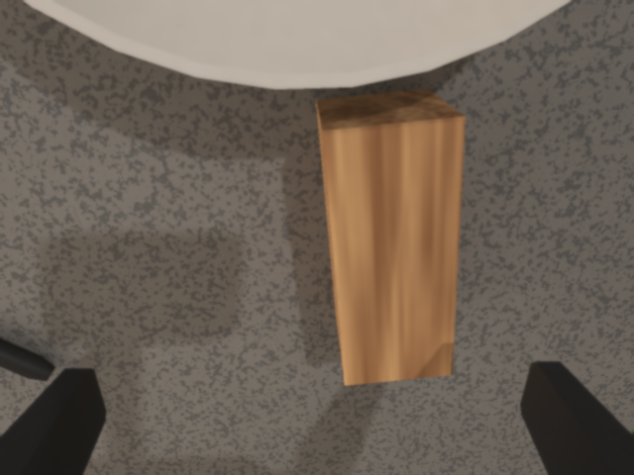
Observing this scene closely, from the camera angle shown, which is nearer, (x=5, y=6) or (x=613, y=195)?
(x=5, y=6)

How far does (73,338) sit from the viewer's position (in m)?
0.203

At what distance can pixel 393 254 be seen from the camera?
0.465 ft

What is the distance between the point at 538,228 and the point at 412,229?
78 millimetres

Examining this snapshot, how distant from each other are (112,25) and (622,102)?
0.164 meters

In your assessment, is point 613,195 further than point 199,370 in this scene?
No

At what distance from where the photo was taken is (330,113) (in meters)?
0.142

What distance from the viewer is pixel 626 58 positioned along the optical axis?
0.524 feet

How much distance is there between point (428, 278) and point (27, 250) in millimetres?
150

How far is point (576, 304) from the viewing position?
0.206 meters

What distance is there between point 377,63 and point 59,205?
0.132 meters

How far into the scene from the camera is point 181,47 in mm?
102

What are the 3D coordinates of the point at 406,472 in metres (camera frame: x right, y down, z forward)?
(0.047, 0.124, 0.252)

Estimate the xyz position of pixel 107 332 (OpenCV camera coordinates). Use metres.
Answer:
(-0.089, 0.041, 0.202)

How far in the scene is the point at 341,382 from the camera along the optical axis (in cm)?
22.1

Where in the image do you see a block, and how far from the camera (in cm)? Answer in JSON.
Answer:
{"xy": [393, 231], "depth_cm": 13.8}

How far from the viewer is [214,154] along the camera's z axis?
169 mm

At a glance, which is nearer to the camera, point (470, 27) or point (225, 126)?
point (470, 27)
